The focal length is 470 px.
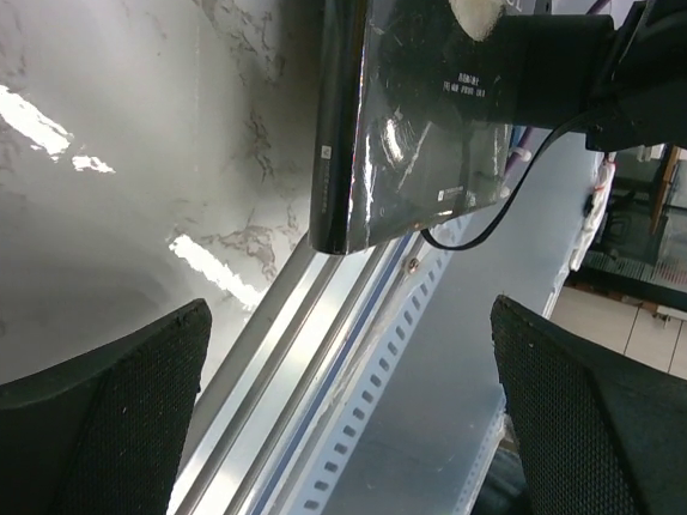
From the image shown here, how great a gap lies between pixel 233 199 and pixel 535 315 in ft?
0.339

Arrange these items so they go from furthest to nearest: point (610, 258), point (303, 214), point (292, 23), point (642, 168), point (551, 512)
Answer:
point (610, 258) > point (642, 168) > point (303, 214) > point (292, 23) > point (551, 512)

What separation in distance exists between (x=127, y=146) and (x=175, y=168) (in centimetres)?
1.6

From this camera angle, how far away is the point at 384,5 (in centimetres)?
13.8

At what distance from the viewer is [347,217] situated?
0.506ft

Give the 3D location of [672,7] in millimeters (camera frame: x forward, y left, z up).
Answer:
(195, -141, 107)

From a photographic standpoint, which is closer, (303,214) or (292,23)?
(292,23)

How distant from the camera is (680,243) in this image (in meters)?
3.417

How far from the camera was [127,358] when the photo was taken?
9.8 centimetres

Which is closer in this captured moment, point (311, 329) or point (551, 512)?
point (551, 512)

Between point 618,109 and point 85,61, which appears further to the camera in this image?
point 618,109

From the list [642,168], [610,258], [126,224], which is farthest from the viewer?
[610,258]

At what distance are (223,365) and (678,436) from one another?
5.91 inches

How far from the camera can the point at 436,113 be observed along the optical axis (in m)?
0.179

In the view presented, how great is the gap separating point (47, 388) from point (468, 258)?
1.030 ft

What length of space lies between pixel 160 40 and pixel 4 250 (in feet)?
0.219

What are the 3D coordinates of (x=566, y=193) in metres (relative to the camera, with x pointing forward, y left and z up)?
(0.587, -0.284, 0.081)

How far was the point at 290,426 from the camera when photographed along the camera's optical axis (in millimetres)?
225

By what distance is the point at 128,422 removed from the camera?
0.098 meters

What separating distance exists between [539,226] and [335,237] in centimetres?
42.1

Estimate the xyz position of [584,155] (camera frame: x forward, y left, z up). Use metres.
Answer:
(0.613, -0.321, 0.136)

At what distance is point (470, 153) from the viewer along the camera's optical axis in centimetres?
21.7

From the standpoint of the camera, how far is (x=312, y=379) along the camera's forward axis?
230mm
